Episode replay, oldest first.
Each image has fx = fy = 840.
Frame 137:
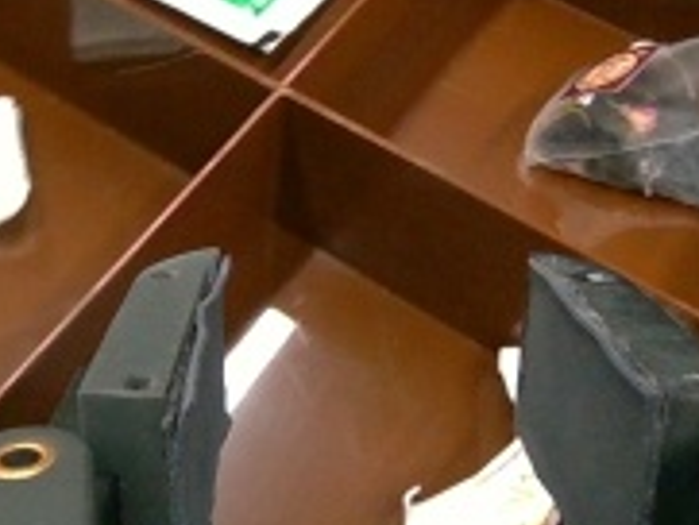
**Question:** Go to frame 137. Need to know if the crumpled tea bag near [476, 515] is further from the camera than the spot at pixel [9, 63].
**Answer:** no

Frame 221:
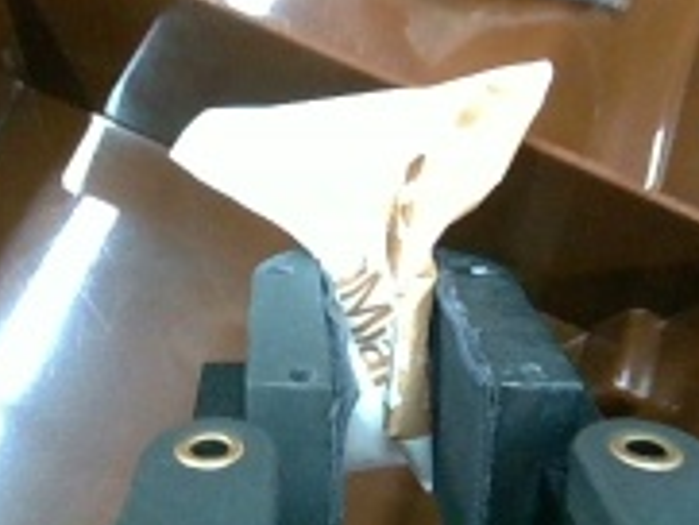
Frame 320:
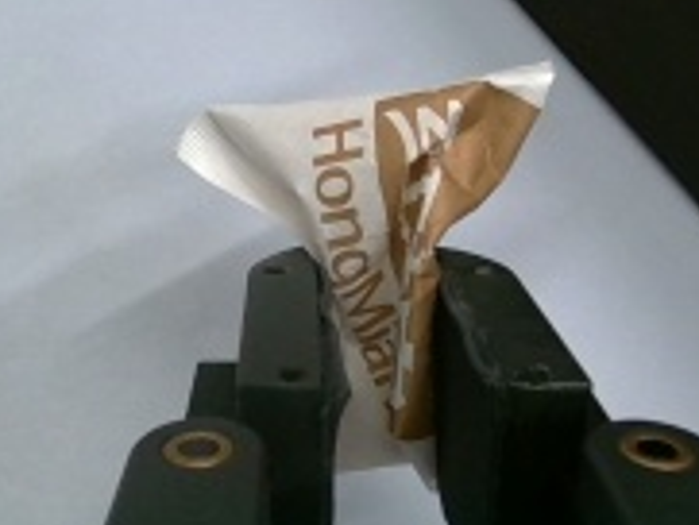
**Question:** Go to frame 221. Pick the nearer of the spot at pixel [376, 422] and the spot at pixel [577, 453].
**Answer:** spot at pixel [577, 453]

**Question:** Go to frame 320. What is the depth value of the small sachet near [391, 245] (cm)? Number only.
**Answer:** 9.3

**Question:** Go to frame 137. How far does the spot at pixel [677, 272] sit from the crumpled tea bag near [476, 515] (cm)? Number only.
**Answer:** 9.2

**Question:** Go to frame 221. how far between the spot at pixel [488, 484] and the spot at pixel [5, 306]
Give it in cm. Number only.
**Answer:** 9.9

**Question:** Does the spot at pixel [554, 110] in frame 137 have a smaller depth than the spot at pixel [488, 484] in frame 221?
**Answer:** no

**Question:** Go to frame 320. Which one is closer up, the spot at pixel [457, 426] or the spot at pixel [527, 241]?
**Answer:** spot at pixel [457, 426]

